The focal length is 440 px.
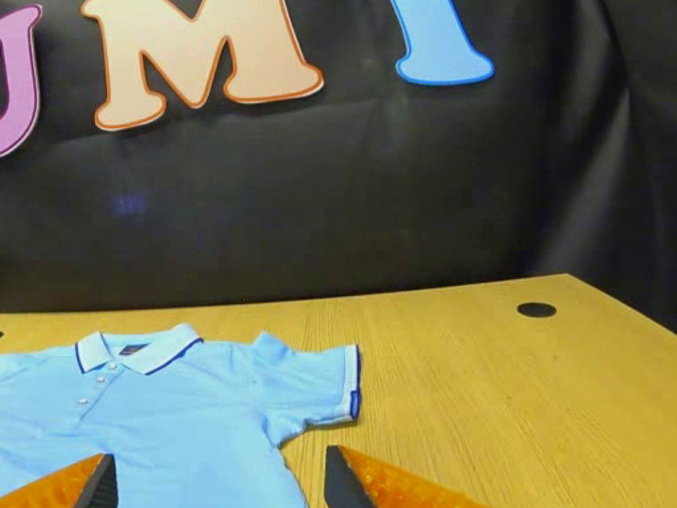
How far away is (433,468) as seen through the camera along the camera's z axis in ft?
0.87

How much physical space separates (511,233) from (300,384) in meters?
0.50

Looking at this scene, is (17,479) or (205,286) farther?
(205,286)

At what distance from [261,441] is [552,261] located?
25.92 inches

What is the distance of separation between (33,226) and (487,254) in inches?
30.57

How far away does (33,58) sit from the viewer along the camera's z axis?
1.616ft

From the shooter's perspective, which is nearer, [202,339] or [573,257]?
[202,339]

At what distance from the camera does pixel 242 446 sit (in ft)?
0.93

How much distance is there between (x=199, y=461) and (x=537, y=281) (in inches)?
25.07

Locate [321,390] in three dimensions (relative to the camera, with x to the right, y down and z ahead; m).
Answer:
(-0.010, 0.144, 0.378)

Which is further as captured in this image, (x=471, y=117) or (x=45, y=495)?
(x=471, y=117)

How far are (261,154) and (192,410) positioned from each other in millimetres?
436

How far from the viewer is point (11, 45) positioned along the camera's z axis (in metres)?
0.47

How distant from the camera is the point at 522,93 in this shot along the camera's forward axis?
65.4 cm

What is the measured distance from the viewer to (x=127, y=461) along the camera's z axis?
0.834 ft

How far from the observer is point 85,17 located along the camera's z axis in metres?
0.51

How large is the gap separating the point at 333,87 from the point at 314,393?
0.50 meters

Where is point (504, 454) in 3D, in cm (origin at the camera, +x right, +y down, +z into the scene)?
(13.8, 16.4, 27.3)

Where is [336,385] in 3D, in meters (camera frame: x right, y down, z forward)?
(0.003, 0.140, 0.387)

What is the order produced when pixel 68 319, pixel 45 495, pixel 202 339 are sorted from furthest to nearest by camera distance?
pixel 68 319 > pixel 202 339 > pixel 45 495

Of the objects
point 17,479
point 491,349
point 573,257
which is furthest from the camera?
point 573,257

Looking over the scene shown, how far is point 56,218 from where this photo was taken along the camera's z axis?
1.903ft

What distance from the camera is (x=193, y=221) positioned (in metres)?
0.62
